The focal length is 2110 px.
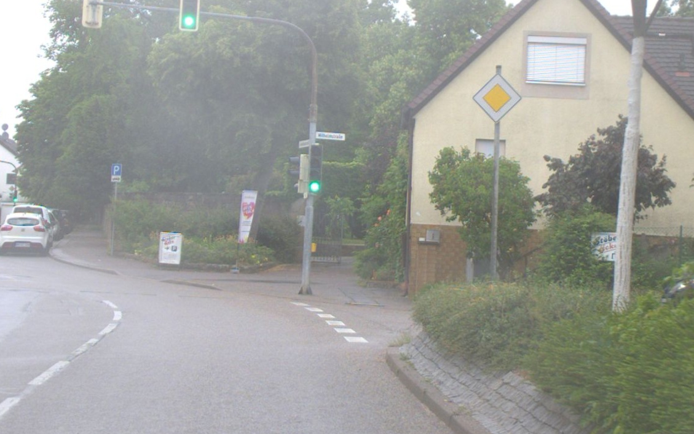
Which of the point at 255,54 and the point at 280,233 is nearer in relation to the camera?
the point at 255,54

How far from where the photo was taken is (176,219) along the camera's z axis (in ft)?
228

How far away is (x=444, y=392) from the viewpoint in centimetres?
1680

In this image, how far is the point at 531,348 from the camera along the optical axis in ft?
52.2

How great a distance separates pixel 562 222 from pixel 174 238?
65.1ft

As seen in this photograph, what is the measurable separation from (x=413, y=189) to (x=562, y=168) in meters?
9.76

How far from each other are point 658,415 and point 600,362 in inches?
66.3

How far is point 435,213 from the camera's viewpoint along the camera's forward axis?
49620 mm

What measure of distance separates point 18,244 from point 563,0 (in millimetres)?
29815

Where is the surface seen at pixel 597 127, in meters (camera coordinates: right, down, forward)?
(5.88, -2.09, 49.64)

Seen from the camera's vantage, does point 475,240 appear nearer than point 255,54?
Yes

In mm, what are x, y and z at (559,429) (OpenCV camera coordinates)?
(1288, 1279, 12796)

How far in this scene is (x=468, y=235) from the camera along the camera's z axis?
49.6 m

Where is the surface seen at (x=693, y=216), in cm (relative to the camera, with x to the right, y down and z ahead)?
(809, -2, 4946)

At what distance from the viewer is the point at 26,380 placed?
723 inches

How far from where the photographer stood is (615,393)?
1161 cm

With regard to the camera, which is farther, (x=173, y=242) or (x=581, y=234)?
(x=173, y=242)

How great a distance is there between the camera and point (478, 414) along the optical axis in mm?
14836

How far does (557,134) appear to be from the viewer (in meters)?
49.7

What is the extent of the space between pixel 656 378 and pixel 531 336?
6.12 meters

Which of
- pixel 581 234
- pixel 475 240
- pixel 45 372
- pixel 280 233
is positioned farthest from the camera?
pixel 280 233

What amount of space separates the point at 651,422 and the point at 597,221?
113 feet

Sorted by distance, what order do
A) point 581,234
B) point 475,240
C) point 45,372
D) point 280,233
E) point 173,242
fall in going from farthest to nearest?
point 280,233 → point 173,242 → point 475,240 → point 581,234 → point 45,372
